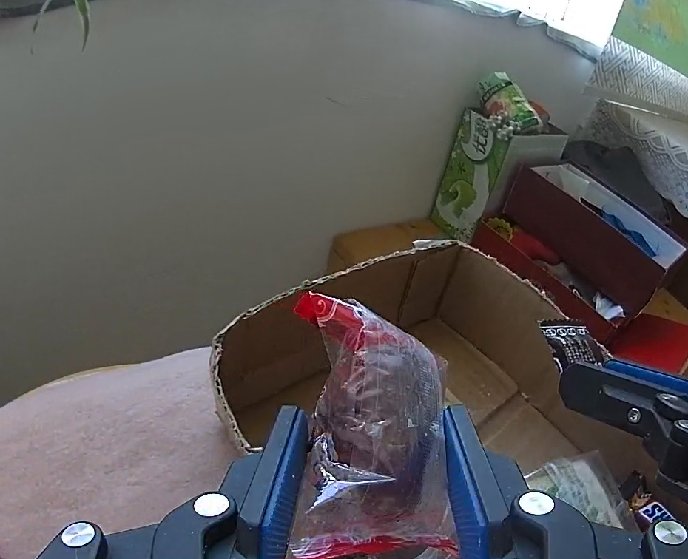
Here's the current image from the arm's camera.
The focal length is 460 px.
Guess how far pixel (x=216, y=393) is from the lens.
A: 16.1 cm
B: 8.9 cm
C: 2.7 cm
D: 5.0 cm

A

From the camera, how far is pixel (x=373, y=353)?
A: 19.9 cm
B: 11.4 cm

B

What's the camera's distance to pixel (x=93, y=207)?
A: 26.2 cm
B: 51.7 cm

B

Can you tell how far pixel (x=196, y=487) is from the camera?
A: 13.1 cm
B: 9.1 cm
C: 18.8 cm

C

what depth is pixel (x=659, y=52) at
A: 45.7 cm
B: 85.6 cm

B

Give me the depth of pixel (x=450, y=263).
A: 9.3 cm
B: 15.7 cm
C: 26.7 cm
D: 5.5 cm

C

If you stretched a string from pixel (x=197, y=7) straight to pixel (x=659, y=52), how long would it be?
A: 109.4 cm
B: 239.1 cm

A

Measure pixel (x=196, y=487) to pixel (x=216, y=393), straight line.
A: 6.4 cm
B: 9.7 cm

A

